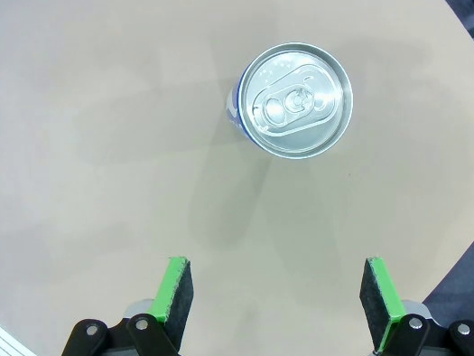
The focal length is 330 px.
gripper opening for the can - 5.3 cm
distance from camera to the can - 13.9 cm
